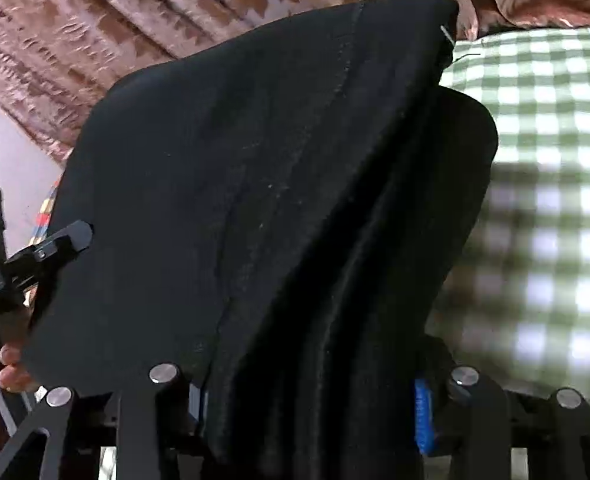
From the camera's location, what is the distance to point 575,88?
0.18 m

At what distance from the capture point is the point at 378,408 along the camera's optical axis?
0.273 ft

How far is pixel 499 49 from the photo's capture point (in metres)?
0.24

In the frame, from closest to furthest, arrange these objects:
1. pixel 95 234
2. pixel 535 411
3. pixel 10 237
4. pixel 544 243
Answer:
pixel 535 411 → pixel 544 243 → pixel 95 234 → pixel 10 237

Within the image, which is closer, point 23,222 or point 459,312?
point 459,312

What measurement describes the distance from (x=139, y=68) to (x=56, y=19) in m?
0.17

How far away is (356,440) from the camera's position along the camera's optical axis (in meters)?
0.08

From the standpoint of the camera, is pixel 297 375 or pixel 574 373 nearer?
pixel 297 375

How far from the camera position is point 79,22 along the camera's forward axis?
15.47 inches

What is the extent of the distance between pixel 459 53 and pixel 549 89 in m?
0.10

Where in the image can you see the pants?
[252,176]

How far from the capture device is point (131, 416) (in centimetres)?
6.7

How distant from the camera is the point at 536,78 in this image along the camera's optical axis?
0.665 feet

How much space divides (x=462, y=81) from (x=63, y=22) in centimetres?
55.9

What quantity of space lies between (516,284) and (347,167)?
4.93 inches

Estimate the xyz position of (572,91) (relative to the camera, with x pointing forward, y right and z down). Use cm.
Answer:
(18.0, 19.2, -10.0)

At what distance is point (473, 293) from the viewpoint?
17.3cm

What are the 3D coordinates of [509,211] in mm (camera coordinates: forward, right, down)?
(181, 123, -15)
